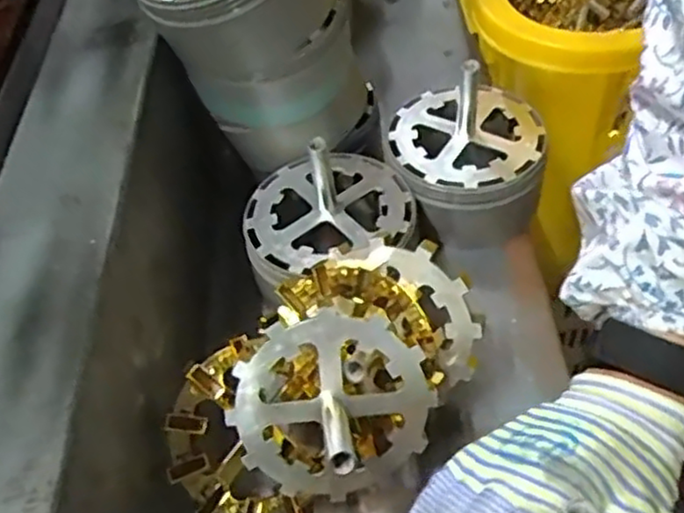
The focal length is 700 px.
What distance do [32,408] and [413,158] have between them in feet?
1.143

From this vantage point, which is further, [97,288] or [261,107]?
[261,107]

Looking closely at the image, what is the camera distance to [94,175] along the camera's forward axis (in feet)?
1.445

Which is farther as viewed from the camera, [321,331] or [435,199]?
[435,199]

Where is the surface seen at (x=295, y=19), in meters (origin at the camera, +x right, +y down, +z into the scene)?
(-0.032, -0.162, 0.486)

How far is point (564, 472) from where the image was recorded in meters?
0.304

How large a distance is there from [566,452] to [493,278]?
0.914 feet

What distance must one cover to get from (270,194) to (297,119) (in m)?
0.065

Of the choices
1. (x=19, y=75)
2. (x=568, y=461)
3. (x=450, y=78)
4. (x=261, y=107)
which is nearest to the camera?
(x=568, y=461)

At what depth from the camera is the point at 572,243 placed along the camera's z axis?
752mm

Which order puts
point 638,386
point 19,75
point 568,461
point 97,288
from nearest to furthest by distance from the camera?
point 568,461, point 638,386, point 97,288, point 19,75

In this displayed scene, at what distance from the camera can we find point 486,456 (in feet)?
1.106

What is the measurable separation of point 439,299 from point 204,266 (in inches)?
8.39

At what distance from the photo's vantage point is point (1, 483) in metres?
0.307

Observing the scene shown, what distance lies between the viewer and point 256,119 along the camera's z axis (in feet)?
1.857

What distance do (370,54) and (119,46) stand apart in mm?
322

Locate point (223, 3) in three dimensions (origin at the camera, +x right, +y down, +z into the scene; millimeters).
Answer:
(-76, -163, 457)

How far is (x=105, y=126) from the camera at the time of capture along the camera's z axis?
1.541 feet

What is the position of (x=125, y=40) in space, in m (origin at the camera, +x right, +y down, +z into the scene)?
(-0.165, -0.164, 0.539)

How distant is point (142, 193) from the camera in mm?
435

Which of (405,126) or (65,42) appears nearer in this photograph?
(65,42)

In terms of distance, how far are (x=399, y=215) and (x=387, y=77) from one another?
29.0 cm

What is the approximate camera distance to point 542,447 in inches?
12.34
